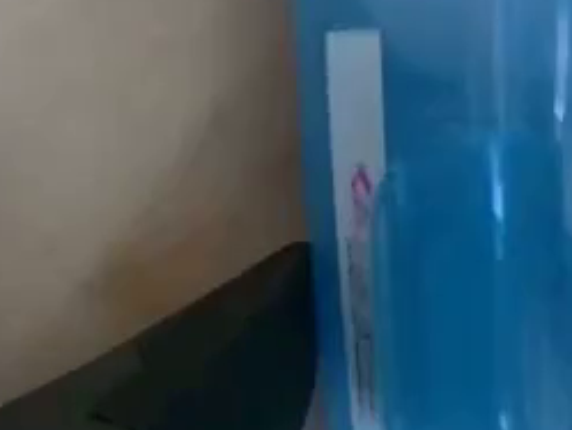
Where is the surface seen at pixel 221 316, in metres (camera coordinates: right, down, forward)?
(-0.006, 0.011, 0.086)

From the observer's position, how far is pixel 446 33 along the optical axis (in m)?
0.078

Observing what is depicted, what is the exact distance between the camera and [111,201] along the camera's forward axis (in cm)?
13.1

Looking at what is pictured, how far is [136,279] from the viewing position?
0.440ft

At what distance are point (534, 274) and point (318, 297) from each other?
0.032 metres

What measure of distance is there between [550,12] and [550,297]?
32mm

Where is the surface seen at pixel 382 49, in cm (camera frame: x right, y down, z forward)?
(1.1, -1.9, 8.5)

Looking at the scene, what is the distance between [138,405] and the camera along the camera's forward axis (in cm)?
6.8

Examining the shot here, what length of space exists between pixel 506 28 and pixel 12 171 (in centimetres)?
7.9

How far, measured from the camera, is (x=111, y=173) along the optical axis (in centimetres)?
13.1

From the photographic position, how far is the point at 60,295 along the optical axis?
0.419 ft

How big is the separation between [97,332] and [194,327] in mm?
52

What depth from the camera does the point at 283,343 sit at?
3.60 inches

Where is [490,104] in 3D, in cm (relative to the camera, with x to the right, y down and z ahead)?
(2.1, -1.2, 7.6)

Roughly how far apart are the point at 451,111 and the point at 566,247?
20 mm

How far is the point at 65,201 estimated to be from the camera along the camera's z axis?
12.7 centimetres

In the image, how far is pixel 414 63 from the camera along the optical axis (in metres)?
0.082
